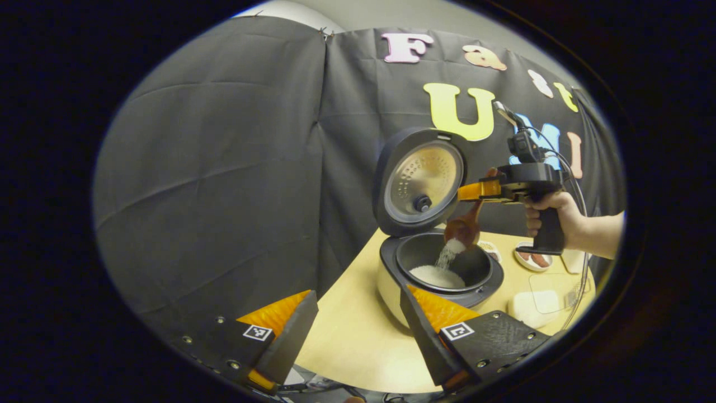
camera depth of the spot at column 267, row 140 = 628 mm
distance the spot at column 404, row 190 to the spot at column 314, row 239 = 666 mm
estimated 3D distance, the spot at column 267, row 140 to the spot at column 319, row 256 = 778 mm
